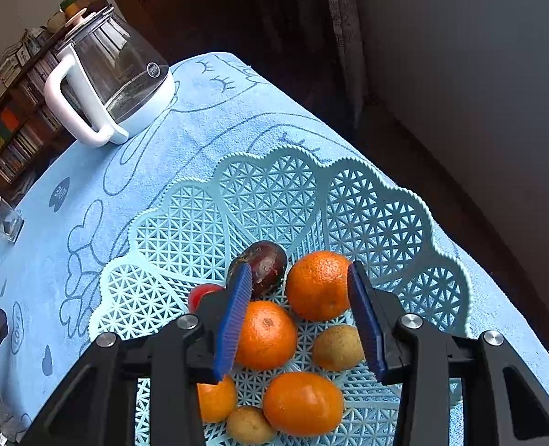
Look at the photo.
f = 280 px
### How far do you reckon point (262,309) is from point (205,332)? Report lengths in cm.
About 6.5 cm.

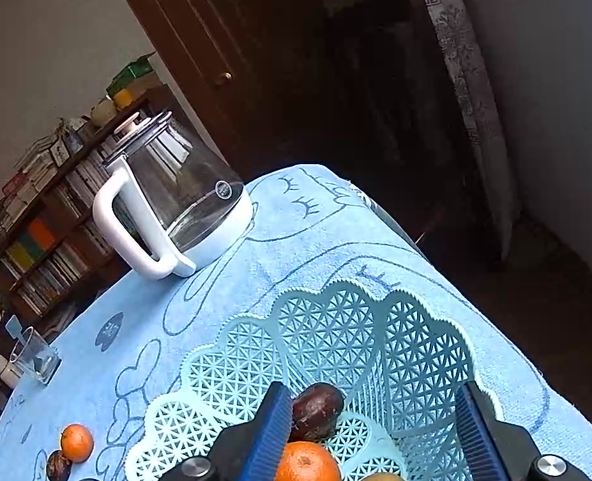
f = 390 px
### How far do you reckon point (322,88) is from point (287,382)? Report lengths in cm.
About 176.1 cm.

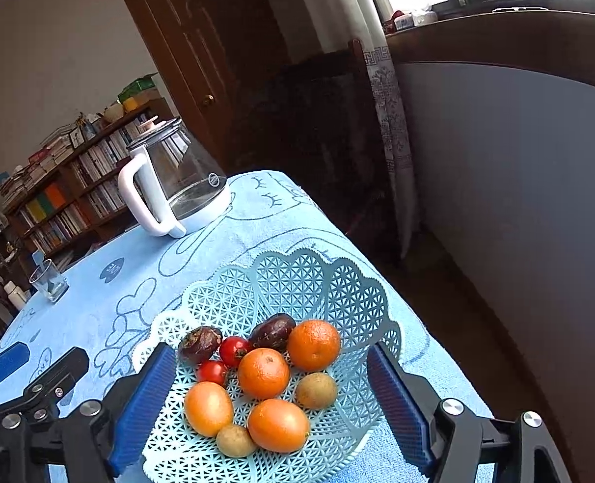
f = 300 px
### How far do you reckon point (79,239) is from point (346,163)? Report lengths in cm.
About 202.7 cm.

